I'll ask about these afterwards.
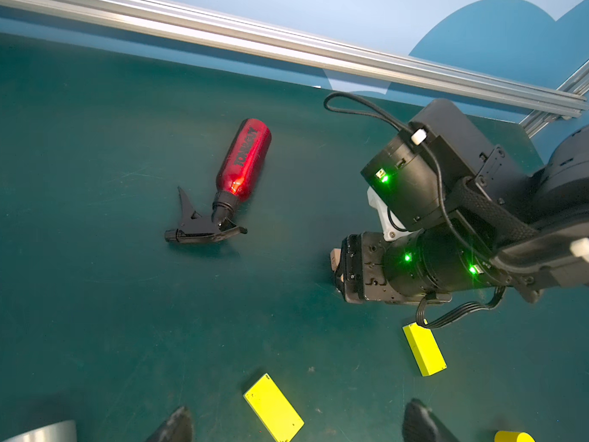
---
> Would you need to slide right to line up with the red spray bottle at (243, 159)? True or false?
false
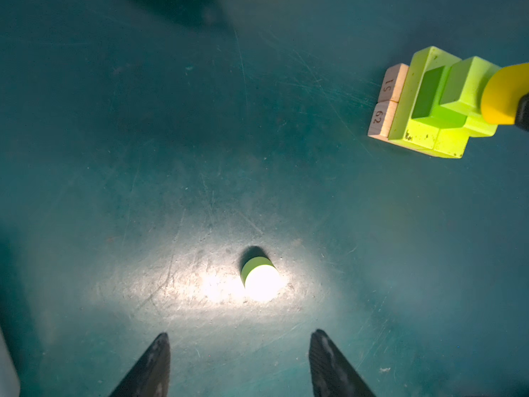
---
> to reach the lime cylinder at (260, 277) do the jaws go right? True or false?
true
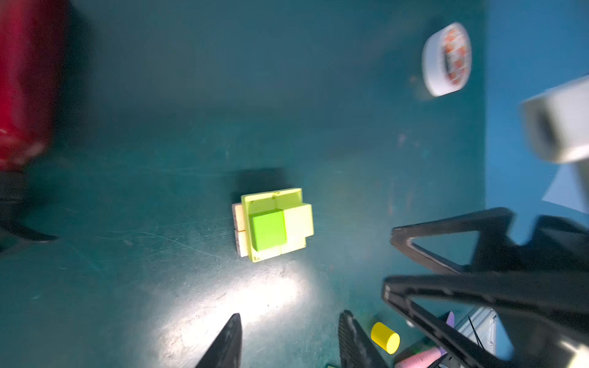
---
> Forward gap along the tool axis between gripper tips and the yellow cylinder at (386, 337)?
approx. 0.129 m
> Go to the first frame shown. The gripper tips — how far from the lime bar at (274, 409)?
approx. 0.216 m
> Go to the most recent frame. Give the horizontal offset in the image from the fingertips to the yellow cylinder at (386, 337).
right 0.147 m
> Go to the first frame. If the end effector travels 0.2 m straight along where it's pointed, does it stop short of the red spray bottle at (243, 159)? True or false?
true
